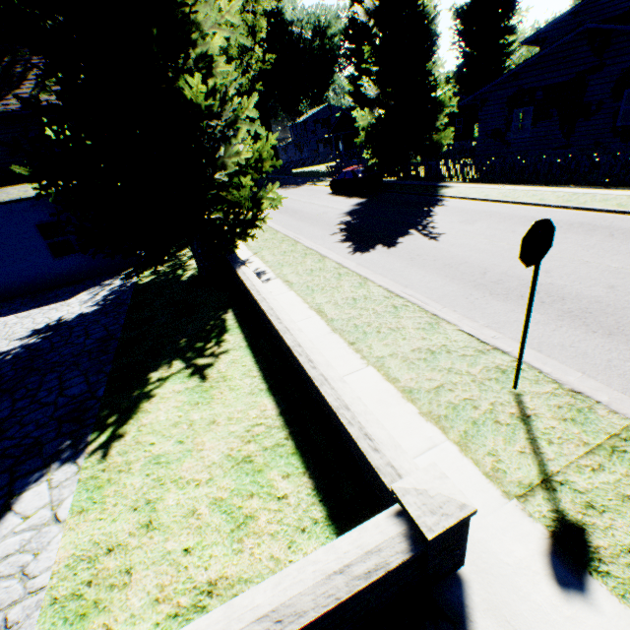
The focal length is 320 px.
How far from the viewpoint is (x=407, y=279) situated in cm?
844

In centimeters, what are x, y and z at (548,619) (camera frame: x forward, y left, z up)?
(238, -176, -230)

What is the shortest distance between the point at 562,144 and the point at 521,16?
107 feet

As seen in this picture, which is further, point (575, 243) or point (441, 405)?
point (575, 243)

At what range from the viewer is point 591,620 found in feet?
7.66

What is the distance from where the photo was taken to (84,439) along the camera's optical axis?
499 centimetres

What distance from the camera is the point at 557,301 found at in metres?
6.32

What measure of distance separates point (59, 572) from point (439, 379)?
5104 millimetres

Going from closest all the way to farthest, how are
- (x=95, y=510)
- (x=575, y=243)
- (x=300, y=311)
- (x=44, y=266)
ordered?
(x=95, y=510) → (x=300, y=311) → (x=575, y=243) → (x=44, y=266)

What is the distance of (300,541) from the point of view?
10.5ft

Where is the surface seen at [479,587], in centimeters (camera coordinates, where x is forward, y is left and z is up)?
(260, -136, -225)

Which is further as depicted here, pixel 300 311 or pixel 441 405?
pixel 300 311

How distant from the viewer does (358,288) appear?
8094 millimetres

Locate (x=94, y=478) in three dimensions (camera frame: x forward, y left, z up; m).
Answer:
(4.29, 3.01, -2.23)

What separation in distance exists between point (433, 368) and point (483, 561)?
2.64 meters

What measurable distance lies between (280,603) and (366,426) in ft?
5.26

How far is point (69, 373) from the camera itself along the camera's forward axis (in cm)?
685

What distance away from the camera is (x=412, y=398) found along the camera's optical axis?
4531 mm

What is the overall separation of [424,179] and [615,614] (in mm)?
24121

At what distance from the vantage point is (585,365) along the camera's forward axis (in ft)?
15.5

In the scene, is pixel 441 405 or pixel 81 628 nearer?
pixel 81 628

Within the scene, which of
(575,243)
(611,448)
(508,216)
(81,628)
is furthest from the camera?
(508,216)

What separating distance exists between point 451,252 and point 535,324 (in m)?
4.32
